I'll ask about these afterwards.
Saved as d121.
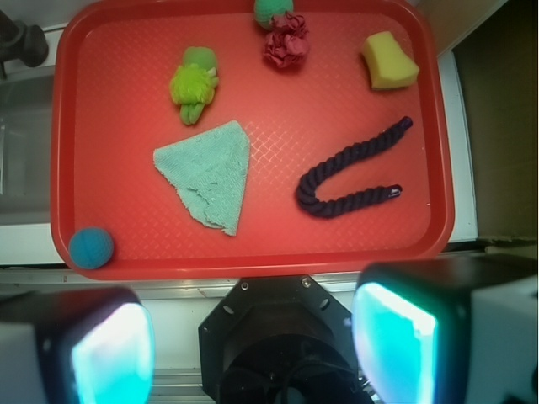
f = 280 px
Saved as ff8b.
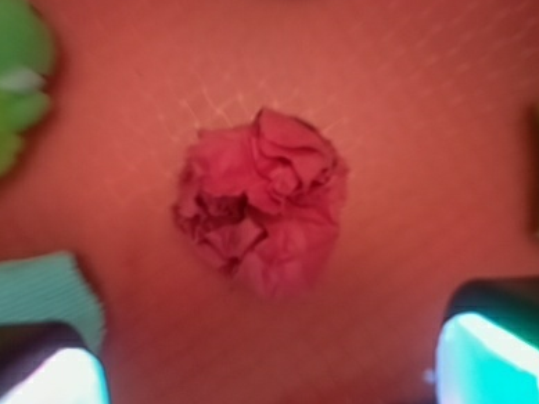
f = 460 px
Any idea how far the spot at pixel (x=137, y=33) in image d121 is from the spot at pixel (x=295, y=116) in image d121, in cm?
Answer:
19.6 cm
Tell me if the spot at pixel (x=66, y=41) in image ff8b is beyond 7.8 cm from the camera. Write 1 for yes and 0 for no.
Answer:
1
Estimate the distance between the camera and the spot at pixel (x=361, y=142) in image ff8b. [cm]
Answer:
14.9 cm
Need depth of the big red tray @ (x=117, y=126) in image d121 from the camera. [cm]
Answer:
28.3 cm
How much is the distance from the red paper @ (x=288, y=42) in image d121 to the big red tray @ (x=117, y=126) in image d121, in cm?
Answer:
19.1 cm
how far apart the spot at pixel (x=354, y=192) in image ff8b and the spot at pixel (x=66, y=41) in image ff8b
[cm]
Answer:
10.5 cm
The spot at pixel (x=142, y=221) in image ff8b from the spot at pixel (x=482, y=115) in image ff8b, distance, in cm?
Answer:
11.9 cm
